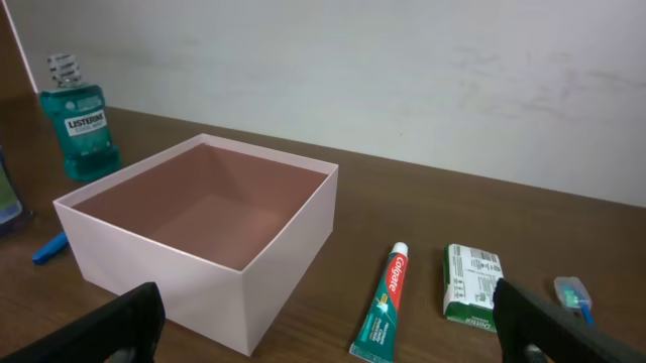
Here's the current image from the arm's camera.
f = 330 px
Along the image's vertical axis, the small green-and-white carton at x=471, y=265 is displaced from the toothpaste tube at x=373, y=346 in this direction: up.
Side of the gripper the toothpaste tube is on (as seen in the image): right
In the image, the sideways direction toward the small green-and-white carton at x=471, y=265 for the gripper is right.
